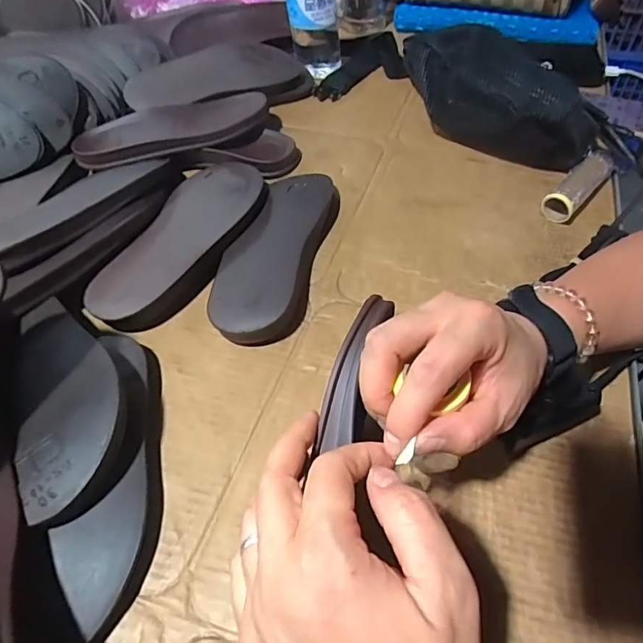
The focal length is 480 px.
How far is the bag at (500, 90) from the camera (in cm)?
54.2
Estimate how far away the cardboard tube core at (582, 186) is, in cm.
49.4
